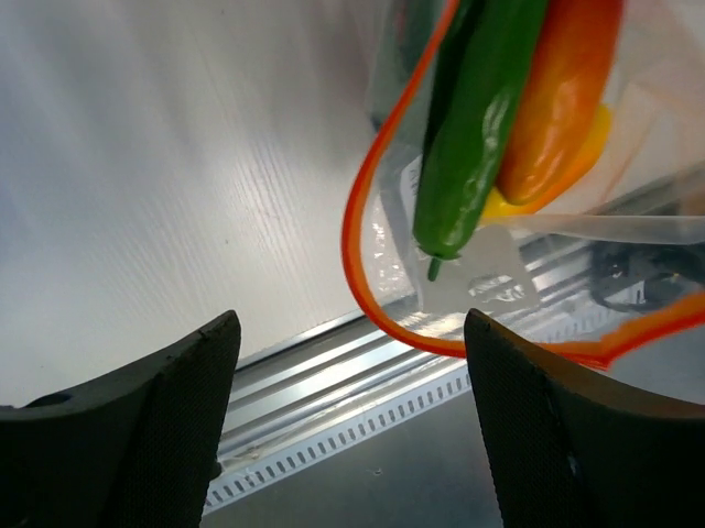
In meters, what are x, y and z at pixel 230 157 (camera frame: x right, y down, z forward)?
(-0.081, -0.068, 0.284)

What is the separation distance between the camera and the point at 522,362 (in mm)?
98

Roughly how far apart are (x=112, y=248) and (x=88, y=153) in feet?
0.204

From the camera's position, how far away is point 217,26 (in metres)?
0.250

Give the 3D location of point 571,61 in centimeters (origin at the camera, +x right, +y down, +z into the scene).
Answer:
(9.5, -8.7, 18.7)

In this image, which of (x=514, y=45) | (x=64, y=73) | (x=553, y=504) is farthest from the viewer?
(x=64, y=73)

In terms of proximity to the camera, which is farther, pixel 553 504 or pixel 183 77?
pixel 183 77

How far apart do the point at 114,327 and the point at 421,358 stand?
10.45 inches

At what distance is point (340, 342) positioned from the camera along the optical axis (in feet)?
1.242

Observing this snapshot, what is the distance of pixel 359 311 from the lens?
371 mm

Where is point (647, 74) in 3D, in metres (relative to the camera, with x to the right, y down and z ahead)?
(0.245, -0.156, 0.357)

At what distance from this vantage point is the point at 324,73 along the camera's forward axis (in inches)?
10.98

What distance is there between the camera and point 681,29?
348 mm

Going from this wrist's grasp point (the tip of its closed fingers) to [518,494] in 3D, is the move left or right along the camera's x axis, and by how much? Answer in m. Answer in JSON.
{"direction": "right", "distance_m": 0.041}

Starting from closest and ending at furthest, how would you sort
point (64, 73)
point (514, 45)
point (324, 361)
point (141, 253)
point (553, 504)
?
point (553, 504) < point (514, 45) < point (64, 73) < point (141, 253) < point (324, 361)

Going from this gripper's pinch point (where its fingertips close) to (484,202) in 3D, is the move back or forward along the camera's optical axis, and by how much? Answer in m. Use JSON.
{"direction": "forward", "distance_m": 0.049}

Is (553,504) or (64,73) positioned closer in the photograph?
(553,504)

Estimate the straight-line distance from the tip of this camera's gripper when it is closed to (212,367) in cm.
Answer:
4.9

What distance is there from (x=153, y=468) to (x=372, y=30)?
274 mm

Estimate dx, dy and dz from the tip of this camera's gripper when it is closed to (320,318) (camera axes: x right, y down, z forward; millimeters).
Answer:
(-26, 30, 211)

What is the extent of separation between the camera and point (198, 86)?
260mm

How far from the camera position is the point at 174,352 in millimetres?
105

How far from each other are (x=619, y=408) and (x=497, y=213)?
186 millimetres

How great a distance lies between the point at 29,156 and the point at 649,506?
31.1cm

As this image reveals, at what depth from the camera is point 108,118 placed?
0.252m

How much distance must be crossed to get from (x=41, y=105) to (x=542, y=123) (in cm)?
26.5

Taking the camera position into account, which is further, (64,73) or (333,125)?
(333,125)
